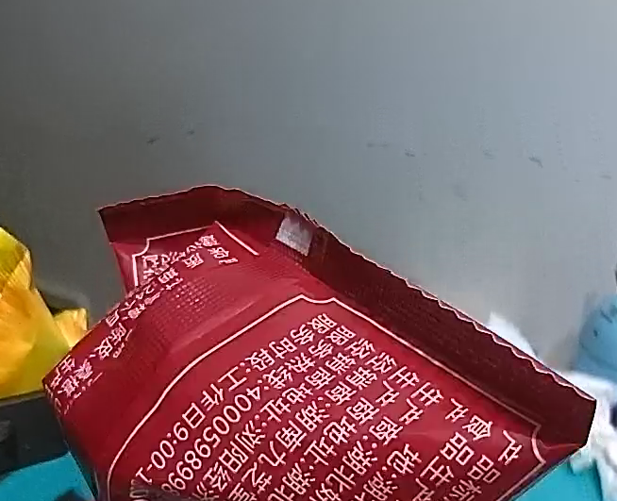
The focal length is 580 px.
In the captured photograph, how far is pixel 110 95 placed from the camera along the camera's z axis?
72.5cm

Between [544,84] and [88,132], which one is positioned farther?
[88,132]

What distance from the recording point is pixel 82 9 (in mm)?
699

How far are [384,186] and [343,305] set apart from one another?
1.591ft

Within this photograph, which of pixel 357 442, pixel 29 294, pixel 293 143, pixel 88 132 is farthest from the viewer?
pixel 88 132

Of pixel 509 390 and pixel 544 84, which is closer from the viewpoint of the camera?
pixel 509 390

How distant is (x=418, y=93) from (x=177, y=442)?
480 mm

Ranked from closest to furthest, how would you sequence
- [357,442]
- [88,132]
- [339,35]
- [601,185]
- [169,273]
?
[357,442]
[169,273]
[601,185]
[339,35]
[88,132]

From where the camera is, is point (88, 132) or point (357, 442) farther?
point (88, 132)

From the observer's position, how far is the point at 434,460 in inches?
2.38

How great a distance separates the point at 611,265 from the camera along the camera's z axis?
1.476 feet

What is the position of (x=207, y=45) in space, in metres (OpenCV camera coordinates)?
(-0.107, -0.230, 0.612)

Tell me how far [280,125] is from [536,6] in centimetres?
28.8

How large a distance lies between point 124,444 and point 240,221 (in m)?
0.043

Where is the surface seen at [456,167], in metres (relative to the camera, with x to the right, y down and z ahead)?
(0.132, -0.077, 0.507)

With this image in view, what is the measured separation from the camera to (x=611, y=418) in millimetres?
382

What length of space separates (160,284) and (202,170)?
0.610 metres

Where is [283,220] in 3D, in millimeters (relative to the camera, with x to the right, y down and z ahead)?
(-4, -5, 92)

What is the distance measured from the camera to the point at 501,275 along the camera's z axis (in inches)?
20.19

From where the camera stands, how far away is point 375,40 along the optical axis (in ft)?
1.665

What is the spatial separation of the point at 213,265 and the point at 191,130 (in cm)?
61.0

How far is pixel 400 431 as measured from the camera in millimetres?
62

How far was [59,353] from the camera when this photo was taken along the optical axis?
0.454ft
